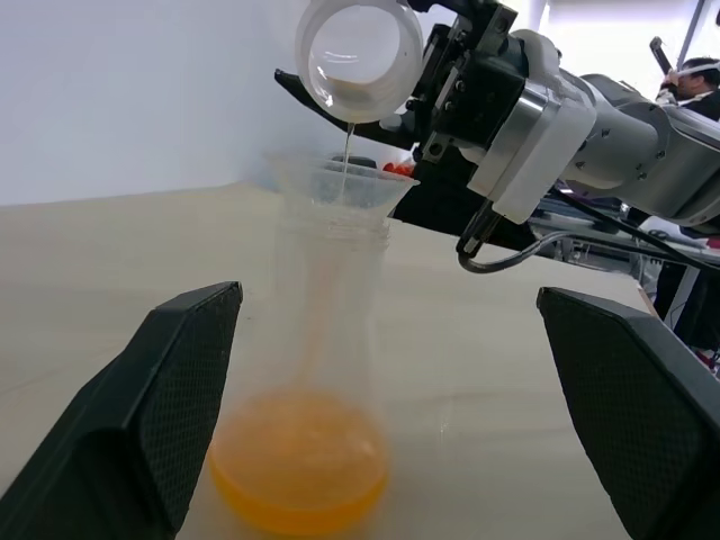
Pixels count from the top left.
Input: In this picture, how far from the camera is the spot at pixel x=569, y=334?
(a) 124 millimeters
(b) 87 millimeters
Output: b
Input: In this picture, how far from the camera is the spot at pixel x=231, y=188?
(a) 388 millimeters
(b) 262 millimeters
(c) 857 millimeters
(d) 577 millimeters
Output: c
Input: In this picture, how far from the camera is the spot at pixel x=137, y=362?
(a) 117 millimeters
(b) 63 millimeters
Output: b
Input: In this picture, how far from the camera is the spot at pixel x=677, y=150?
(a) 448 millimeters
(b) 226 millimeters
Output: b
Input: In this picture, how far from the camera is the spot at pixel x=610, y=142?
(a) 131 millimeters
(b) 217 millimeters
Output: b
